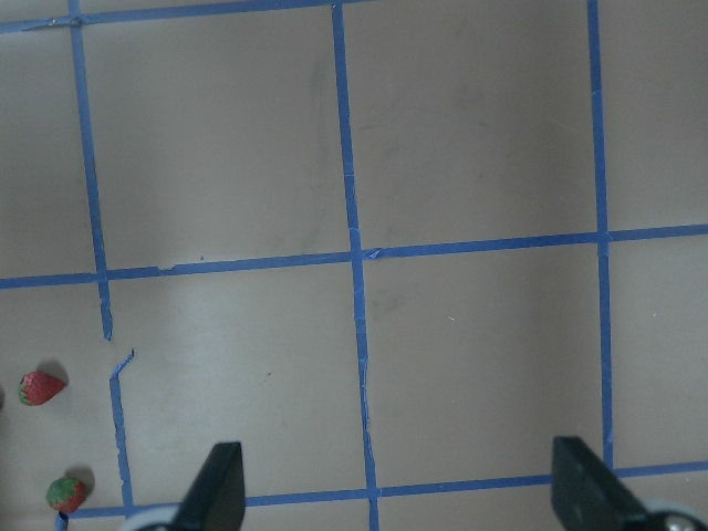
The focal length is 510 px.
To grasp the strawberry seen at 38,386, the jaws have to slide left.
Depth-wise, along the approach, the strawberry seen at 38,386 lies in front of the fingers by 30.4cm.
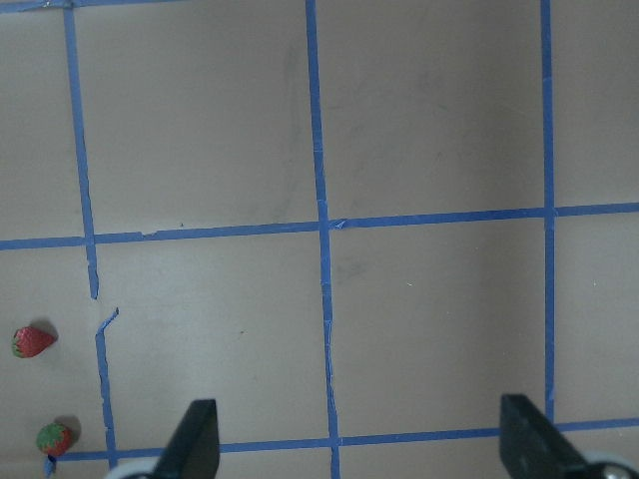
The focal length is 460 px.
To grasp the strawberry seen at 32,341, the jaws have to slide left.
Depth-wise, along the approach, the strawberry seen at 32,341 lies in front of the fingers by 30.0cm.
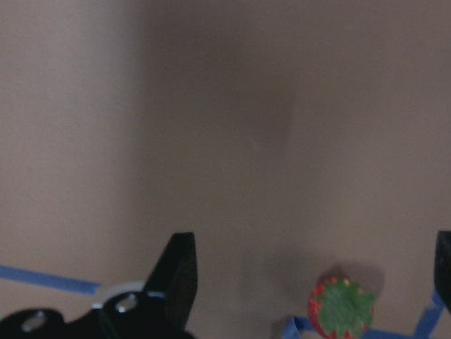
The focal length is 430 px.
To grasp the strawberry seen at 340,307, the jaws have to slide right.
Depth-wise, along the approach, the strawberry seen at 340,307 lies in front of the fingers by 3.3cm.
